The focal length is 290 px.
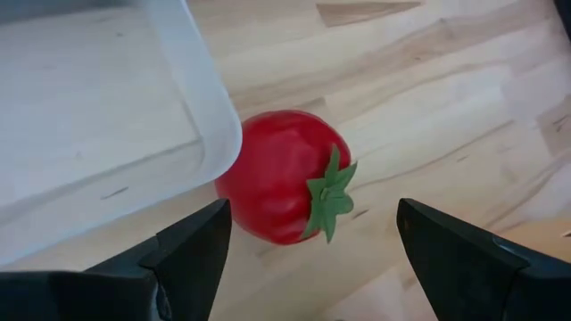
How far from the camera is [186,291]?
0.071m

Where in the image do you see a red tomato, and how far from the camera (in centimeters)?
(281, 178), 12.5 centimeters

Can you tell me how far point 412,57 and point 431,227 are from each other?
19.7 centimetres

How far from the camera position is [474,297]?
6.9 centimetres

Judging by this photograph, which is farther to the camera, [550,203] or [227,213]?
[550,203]

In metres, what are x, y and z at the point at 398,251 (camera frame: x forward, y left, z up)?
(0.210, -0.080, -0.064)

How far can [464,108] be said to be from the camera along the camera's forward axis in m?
0.252

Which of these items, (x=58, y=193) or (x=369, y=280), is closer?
(x=58, y=193)

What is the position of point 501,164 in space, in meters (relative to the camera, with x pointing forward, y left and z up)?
(0.258, -0.193, -0.001)

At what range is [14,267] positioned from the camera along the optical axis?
5.39 inches

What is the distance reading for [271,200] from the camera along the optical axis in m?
0.126

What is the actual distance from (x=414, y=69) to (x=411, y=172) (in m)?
0.087

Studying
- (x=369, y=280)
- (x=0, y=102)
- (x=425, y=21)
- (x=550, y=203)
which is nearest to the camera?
(x=0, y=102)

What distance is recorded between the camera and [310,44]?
0.681 feet

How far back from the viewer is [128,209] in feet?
0.510

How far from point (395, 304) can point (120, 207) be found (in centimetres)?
19.0

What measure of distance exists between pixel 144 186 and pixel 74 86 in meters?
0.065

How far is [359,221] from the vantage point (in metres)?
0.203
